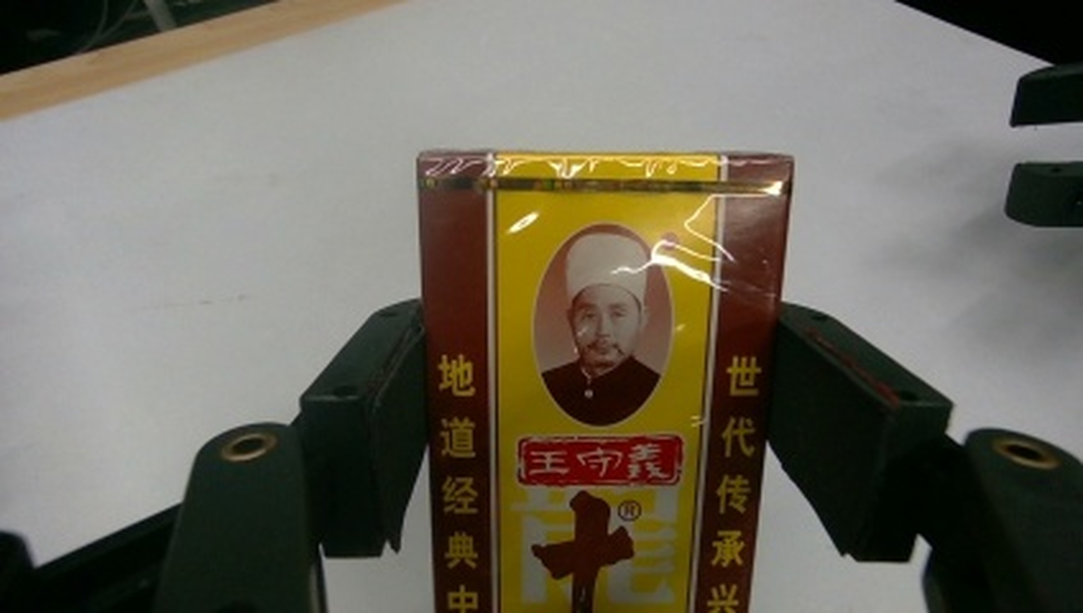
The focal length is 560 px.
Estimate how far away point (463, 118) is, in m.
0.29
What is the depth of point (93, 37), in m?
1.37
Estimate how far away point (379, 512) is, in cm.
6.8
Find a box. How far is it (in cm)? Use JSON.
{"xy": [601, 384], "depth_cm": 8.5}
